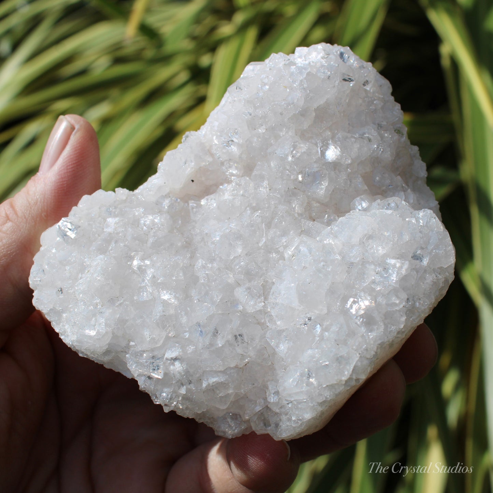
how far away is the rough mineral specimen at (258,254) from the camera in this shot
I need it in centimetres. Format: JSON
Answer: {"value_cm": 19.0}
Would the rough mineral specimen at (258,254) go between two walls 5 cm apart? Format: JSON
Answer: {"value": false}
